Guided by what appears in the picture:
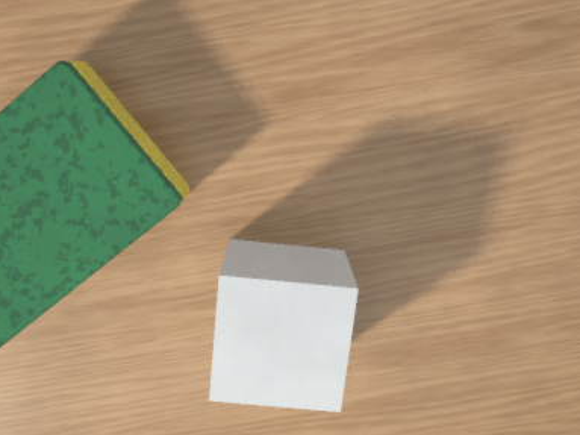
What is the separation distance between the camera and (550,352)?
309 millimetres

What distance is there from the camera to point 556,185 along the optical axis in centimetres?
29.0

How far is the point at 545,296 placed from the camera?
302mm

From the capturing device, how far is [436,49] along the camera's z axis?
0.28 m

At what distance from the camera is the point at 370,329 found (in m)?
0.30

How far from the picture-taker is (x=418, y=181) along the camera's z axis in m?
0.29

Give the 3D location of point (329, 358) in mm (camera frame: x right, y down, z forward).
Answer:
(16, 57, 249)

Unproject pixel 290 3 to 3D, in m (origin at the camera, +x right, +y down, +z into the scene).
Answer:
(0.000, -0.090, 0.270)

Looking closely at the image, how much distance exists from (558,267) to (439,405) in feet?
0.29

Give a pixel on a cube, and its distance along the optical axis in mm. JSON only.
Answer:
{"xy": [282, 326], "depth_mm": 245}

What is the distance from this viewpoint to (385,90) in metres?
0.28

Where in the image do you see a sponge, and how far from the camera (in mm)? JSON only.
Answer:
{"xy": [32, 205], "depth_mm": 257}

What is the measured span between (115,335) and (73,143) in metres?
0.10

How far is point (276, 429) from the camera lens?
316mm

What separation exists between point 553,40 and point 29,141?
8.79 inches
